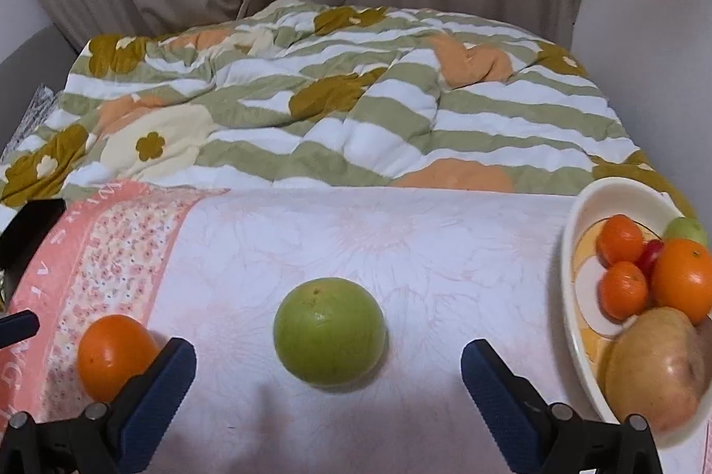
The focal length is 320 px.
direction to move the pink-and-white floral cloth at <377, 237> to reach the cream bowl at <581, 221>, left or right: right
From the camera's view, relative to the green fruit at <329, 331>, the cream bowl at <581, 221> is on the right.
For the pink-and-white floral cloth at <377, 237> versus the green fruit at <329, 331> in the camera frame, the vertical direction is up.
Distance to the camera of the pink-and-white floral cloth at <377, 237>, compared with the green fruit at <329, 331>: farther.
